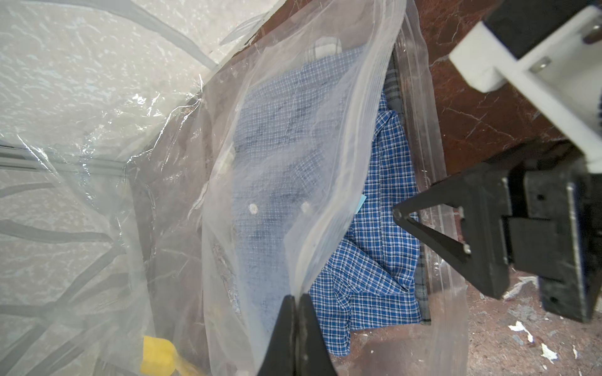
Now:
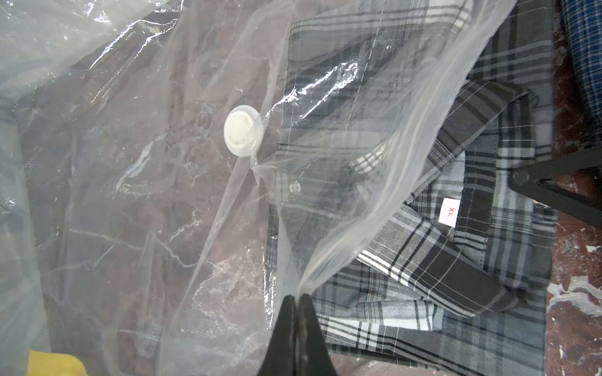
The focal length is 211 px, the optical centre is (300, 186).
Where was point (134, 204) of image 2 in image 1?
[198, 228]
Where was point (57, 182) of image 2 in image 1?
[153, 216]
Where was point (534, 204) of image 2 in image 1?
moved
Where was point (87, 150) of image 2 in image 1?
[169, 192]
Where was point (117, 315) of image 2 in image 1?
[193, 311]
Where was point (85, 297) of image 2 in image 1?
[173, 298]
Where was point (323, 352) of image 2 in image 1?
on the gripper
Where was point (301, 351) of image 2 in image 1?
on the gripper
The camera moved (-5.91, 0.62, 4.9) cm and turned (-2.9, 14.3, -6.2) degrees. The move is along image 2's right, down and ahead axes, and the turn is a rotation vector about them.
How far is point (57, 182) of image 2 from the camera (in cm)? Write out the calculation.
Same point in image 1: (153, 216)
Lens distortion: small
Without the rotation = (153, 216) rotated by (2.9, -14.3, 6.2) degrees = (54, 188)
Shift in y = 188 - 182 = 6 px, too small to triangulate
Depth ~ 32.4 cm
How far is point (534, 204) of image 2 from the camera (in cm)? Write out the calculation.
Same point in image 1: it moved, so can't triangulate
Depth ~ 16.8 cm
